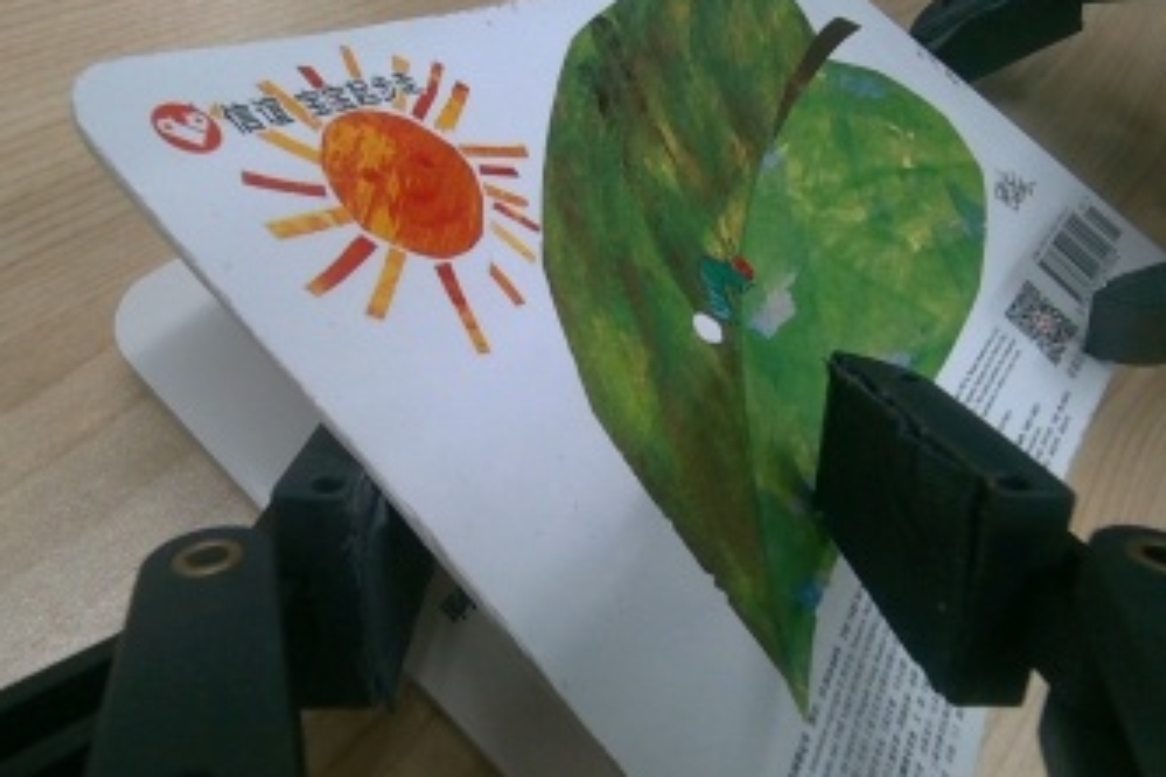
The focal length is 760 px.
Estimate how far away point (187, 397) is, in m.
0.117
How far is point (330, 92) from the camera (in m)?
0.093
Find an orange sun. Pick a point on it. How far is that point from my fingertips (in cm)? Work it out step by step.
Where the fingertips would meet: at (615, 421), depth ≈ 11.4 cm
Orange sun: at (407, 187), depth ≈ 9.2 cm
Forward = object depth - fingertip depth = 9.2 - 11.4 = -2.2 cm
Right of the fingertips ≈ -2.7 cm
Down from the fingertips ≈ -3.0 cm
Distance = √(forward² + right² + down²) = √((-2.2)² + (-2.7)² + (-3.0)²) = 4.6 cm
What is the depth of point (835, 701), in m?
0.088
